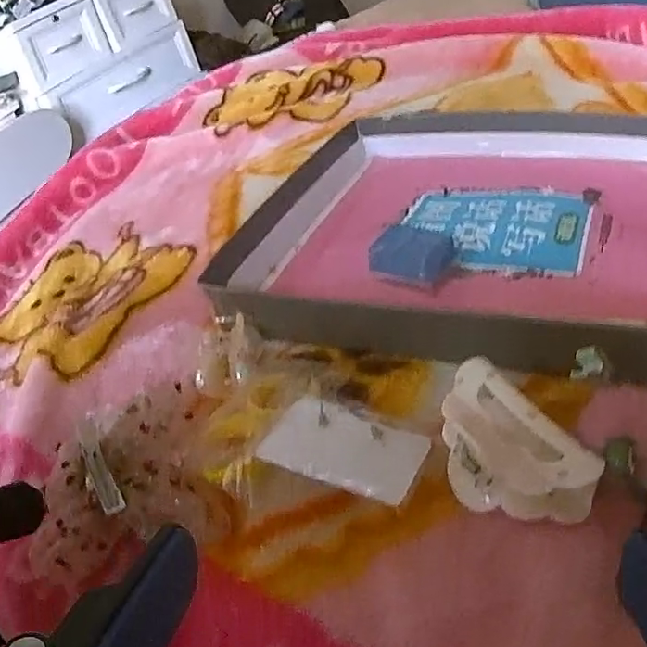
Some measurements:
### How big is the small dark blue cube-shaped box at x=405, y=254 along its longest side (inches)?
1.9

### Compute the depth of the small dark blue cube-shaped box at x=405, y=254 in camera coordinates. Give it in inches.
12.3

